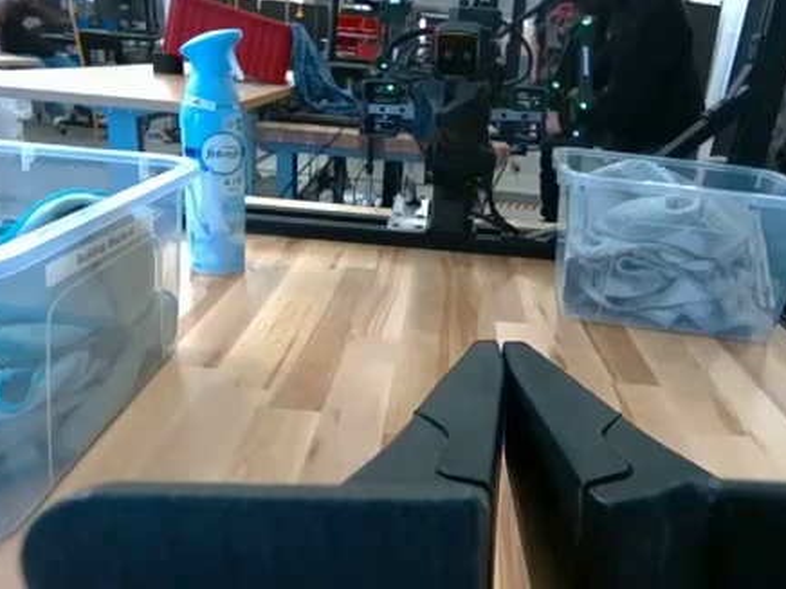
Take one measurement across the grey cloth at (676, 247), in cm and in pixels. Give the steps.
Physical span ≈ 18.7 cm
Edge pixels: (569, 233), (767, 259)
Apparent span = sqrt((767 - 569)^2 + (259 - 233)^2) = 200 px
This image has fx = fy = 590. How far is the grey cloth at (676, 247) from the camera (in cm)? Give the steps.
Distance = focal length * physical span / apparent span = 590 * 18.7 / 200 = 55.2 cm
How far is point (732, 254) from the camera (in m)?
0.554
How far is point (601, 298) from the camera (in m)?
0.596
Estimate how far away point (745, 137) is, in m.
0.730
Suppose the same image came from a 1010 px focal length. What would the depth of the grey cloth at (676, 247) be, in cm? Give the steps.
Distance = focal length * physical span / apparent span = 1010 * 18.7 / 200 = 94.4 cm
